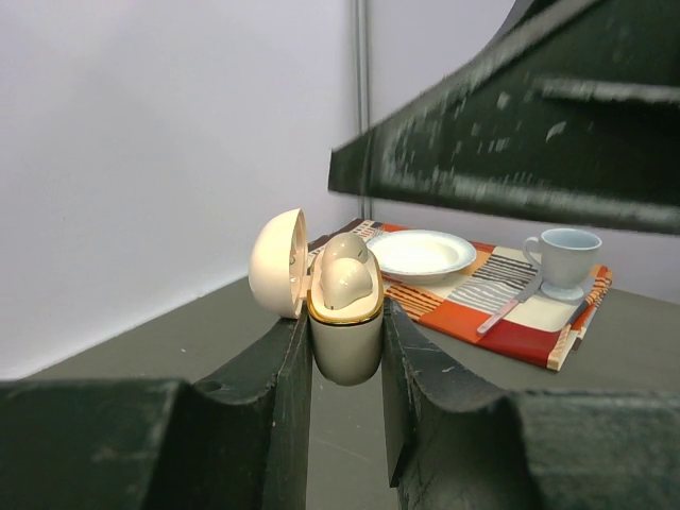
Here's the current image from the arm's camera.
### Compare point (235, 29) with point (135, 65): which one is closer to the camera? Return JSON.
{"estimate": "point (135, 65)"}

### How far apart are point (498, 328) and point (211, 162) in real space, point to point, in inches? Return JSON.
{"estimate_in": 21.5}

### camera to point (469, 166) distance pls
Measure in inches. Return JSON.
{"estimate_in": 3.5}

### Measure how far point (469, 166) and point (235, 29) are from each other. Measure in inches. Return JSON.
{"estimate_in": 29.3}

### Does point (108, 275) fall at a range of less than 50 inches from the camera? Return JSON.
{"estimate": true}

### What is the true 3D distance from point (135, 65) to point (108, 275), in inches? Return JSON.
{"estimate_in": 12.5}

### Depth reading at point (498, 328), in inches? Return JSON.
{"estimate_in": 23.6}

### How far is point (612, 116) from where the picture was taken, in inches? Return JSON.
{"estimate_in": 3.4}

